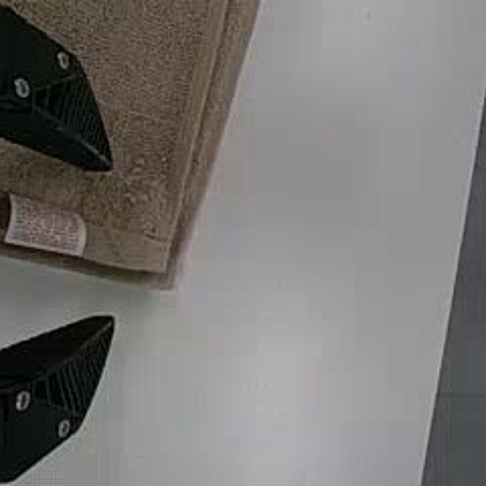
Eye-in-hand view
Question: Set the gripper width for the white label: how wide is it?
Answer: 17 mm

